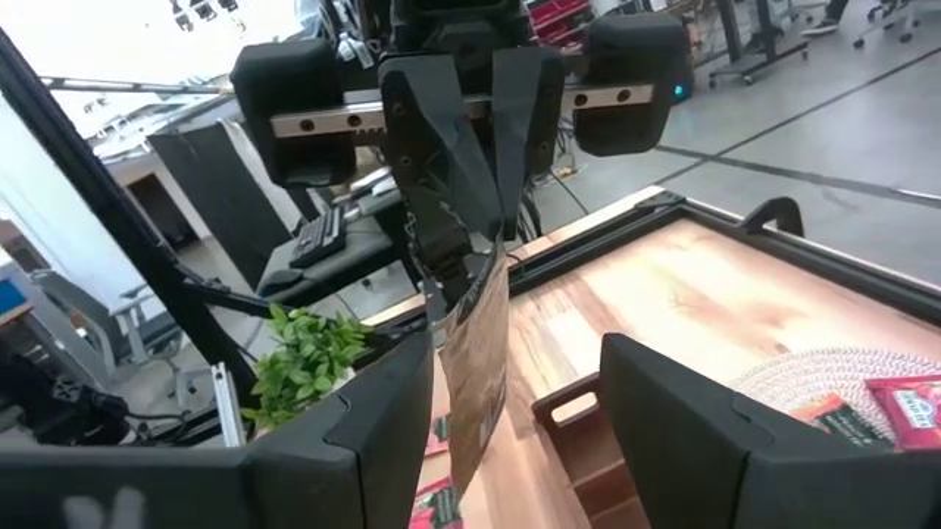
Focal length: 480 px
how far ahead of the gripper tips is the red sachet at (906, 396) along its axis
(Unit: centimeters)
18.5

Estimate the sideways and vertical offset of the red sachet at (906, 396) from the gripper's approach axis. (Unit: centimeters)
right 29.3, then down 14.6

